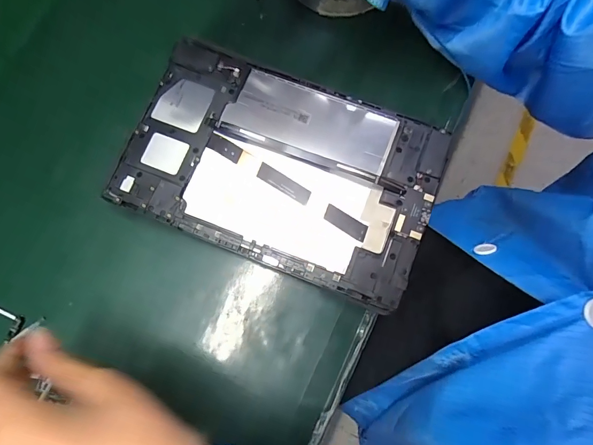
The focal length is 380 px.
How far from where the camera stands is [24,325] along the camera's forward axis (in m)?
0.30

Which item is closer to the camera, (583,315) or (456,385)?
(583,315)

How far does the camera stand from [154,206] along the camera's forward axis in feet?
0.96

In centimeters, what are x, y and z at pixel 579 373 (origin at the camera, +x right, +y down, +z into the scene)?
(17.1, 9.1, 23.0)

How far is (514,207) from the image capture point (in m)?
0.42

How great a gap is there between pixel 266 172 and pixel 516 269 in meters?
0.23

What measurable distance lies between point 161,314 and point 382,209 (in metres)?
0.19

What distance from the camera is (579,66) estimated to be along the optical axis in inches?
11.08

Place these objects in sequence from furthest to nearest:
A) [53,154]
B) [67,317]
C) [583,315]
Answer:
[53,154]
[67,317]
[583,315]

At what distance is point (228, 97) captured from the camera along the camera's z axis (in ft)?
1.02

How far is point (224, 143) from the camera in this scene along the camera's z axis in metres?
0.30

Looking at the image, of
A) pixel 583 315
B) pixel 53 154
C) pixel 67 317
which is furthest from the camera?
pixel 53 154

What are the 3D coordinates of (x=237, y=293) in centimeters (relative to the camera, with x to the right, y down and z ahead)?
(-4.7, 5.7, 30.3)

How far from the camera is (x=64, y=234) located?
318mm

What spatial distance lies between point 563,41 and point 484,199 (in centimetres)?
23.0

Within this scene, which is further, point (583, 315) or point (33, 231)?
point (33, 231)

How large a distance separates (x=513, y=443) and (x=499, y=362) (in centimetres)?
6.2

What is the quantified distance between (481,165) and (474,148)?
62mm

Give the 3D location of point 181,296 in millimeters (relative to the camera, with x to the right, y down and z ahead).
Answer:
(-91, 58, 301)

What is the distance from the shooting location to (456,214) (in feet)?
1.53

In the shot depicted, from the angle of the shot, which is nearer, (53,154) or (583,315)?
(583,315)

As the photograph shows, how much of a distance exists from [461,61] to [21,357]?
37.5cm

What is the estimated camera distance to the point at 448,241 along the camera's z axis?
40.7cm
